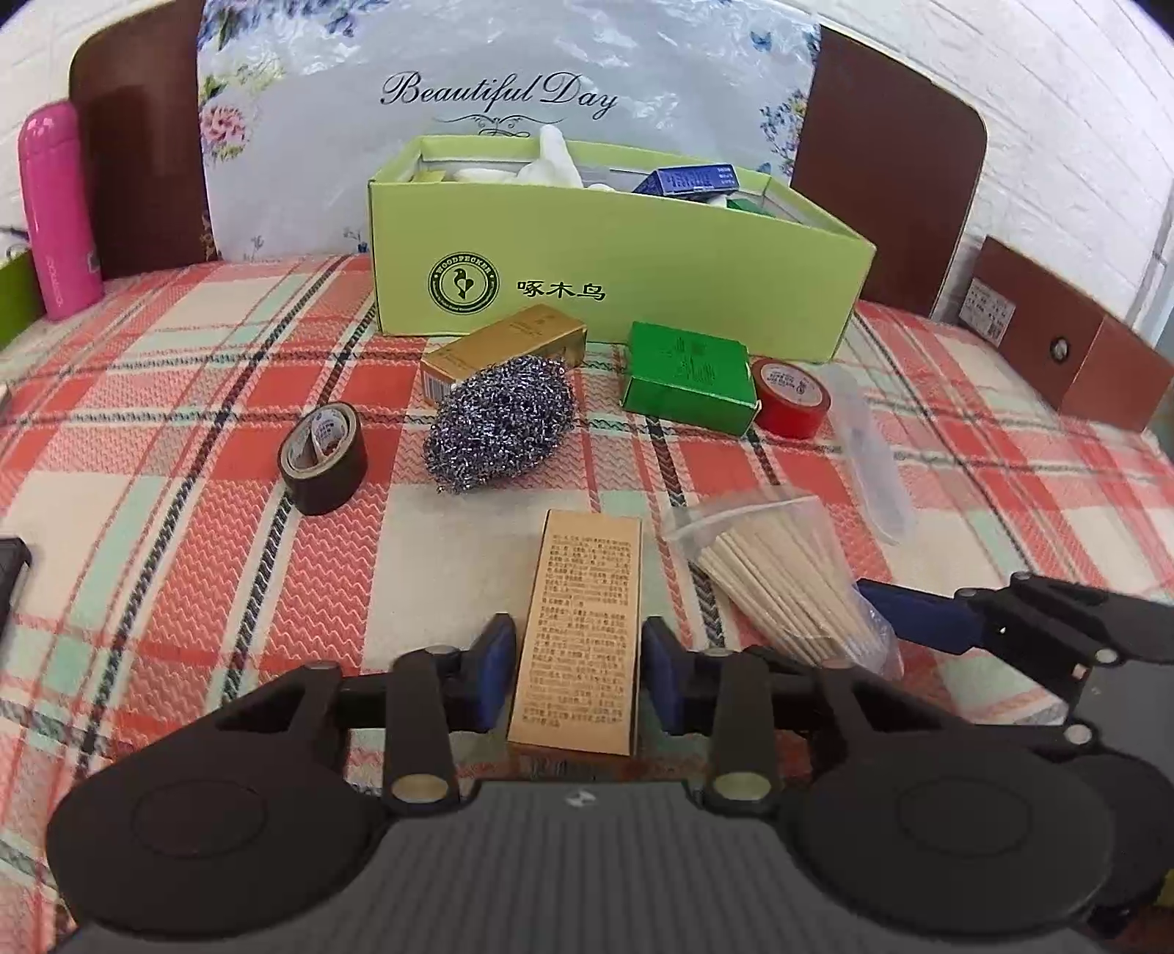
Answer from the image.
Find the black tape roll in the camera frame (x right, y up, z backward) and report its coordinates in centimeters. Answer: [-9.6, 1.3, -18.7]
